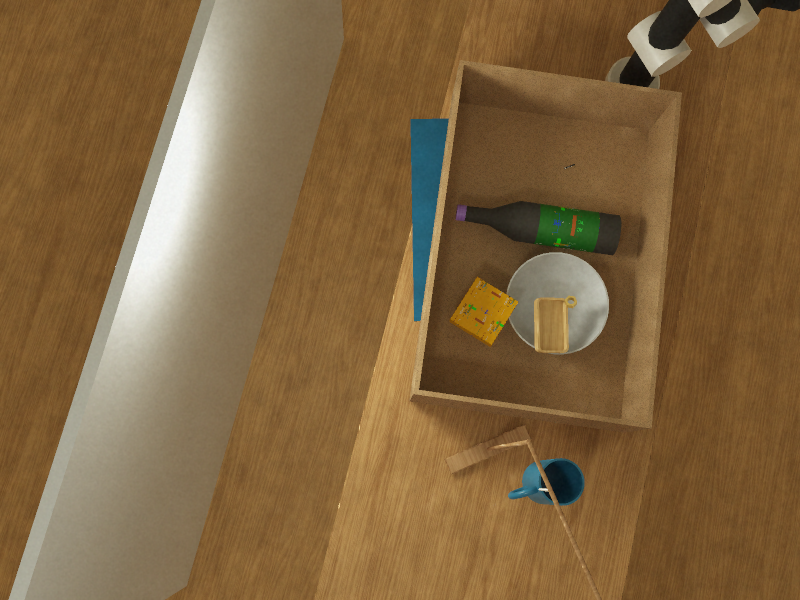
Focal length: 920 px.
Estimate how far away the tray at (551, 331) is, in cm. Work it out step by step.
Physical span: about 9.8 cm
Edge pixels: (551, 298), (551, 352)
Apparent span = 352 - 298 = 54 px
Depth = focal length * physical span / apparent span = 920 * 9.8 / 54 = 167.0 cm
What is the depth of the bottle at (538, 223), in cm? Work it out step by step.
Physical span: about 30.2 cm
Edge pixels: (456, 211), (619, 235)
Apparent span = sqrt((619 - 456)^2 + (235 - 211)^2) = 165 px
Depth = focal length * physical span / apparent span = 920 * 30.2 / 165 = 168.4 cm
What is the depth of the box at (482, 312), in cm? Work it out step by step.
Physical span: about 9.6 cm
Edge pixels: (470, 333), (497, 289)
Apparent span = sqrt((497 - 470)^2 + (333 - 289)^2) = 52 px
Depth = focal length * physical span / apparent span = 920 * 9.6 / 52 = 169.8 cm
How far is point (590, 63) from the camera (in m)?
1.819
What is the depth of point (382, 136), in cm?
266.0
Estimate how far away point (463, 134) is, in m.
1.781
